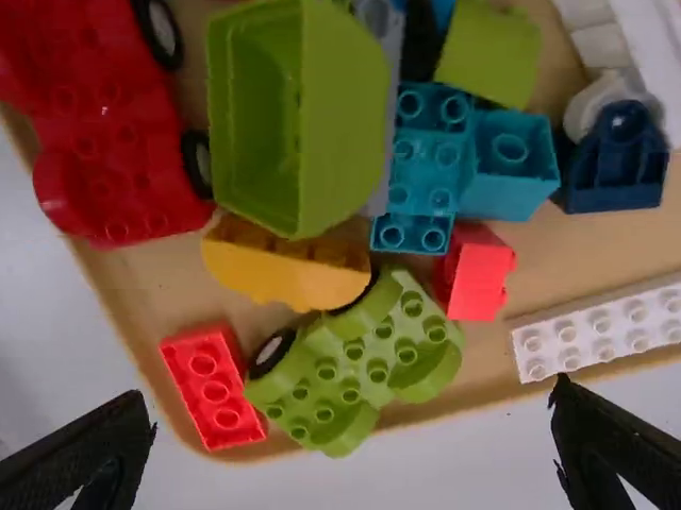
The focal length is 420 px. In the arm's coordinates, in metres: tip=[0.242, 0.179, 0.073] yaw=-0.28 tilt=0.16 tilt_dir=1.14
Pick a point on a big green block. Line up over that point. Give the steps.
Big green block: pixel (341, 118)
Spot straight below the gripper: (346, 294)
Gap right in the picture ≈ -0.002 m
Gap up in the picture ≈ 0.064 m
Picture right, in the arm's axes = (cos(yaw), sin(yaw)) = (cos(-0.28), sin(-0.28)) = (0.961, -0.276)
Picture up, in the arm's axes = (-sin(yaw), cos(yaw)) = (0.276, 0.961)
Move = gap right * picture right + gap up * picture up = -0.002 * (0.961, -0.276) + 0.064 * (0.276, 0.961) = (0.016, 0.062) m
Goal = tip + move = (0.242, 0.179) + (0.016, 0.062) = (0.258, 0.241) m
Length of the move = sqrt(0.016^2 + 0.062^2) = 0.064 m
Lined up before the move (within 0.02 m)? 0.064 >= 0.02, so no
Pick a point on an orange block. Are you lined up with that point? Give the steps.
Orange block: pixel (282, 272)
Spot straight below the gripper: (346, 294)
Gap right in the picture ≈ -0.025 m
Gap up in the picture ≈ 0.010 m
Picture right, in the arm's axes = (cos(yaw), sin(yaw)) = (cos(-0.28), sin(-0.28)) = (0.961, -0.276)
Picture up, in the arm's axes = (-sin(yaw), cos(yaw)) = (0.276, 0.961)
Move = gap right * picture right + gap up * picture up = -0.025 * (0.961, -0.276) + 0.010 * (0.276, 0.961) = (-0.021, 0.017) m
Goal = tip + move = (0.242, 0.179) + (-0.021, 0.017) = (0.221, 0.196) m
Length of the move = sqrt((-0.021)^2 + 0.017^2) = 0.027 m
Lined up (within 0.02 m)? 0.027 >= 0.02, so no
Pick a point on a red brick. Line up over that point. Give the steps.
Red brick: pixel (213, 387)
Spot straight below the gripper: (346, 294)
Gap right in the picture ≈ -0.065 m
Gap up in the picture ≈ -0.058 m
Picture right, in the arm's axes = (cos(yaw), sin(yaw)) = (cos(-0.28), sin(-0.28)) = (0.961, -0.276)
Picture up, in the arm's axes = (-sin(yaw), cos(yaw)) = (0.276, 0.961)
Move = gap right * picture right + gap up * picture up = -0.065 * (0.961, -0.276) + (-0.058) * (0.276, 0.961) = (-0.078, -0.038) m
Goal = tip + move = (0.242, 0.179) + (-0.078, -0.038) = (0.164, 0.141) m
Length of the move = sqrt((-0.078)^2 + (-0.038)^2) = 0.087 m
Lined up before the move (within 0.02 m)? 0.087 >= 0.02, so no
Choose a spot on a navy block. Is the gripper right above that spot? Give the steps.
Navy block: pixel (617, 160)
Spot straight below the gripper: (346, 294)
Gap right in the picture ≈ 0.094 m
Gap up in the picture ≈ 0.051 m
Picture right, in the arm's axes = (cos(yaw), sin(yaw)) = (cos(-0.28), sin(-0.28)) = (0.961, -0.276)
Picture up, in the arm's axes = (-sin(yaw), cos(yaw)) = (0.276, 0.961)
Move = gap right * picture right + gap up * picture up = 0.094 * (0.961, -0.276) + 0.051 * (0.276, 0.961) = (0.104, 0.023) m
Goal = tip + move = (0.242, 0.179) + (0.104, 0.023) = (0.346, 0.202) m
Length of the move = sqrt(0.104^2 + 0.023^2) = 0.107 m
Lined up (within 0.02 m)? 0.107 >= 0.02, so no
